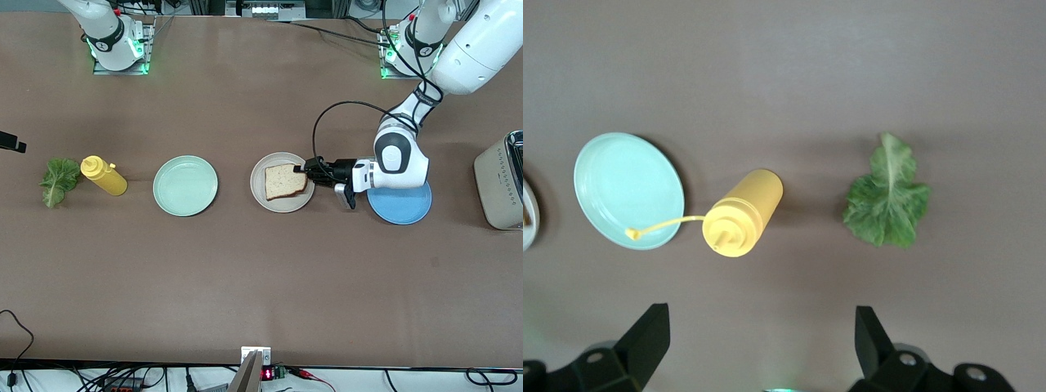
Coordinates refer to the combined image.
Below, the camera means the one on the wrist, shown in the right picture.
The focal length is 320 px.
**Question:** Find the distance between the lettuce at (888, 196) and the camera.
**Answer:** From the viewpoint of this photo, the lettuce at (888, 196) is 443 millimeters away.

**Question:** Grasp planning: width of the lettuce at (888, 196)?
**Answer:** From the image, the width of the lettuce at (888, 196) is estimated at 107 millimeters.

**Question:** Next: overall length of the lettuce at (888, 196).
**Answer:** Physically, the lettuce at (888, 196) is about 154 millimeters in length.

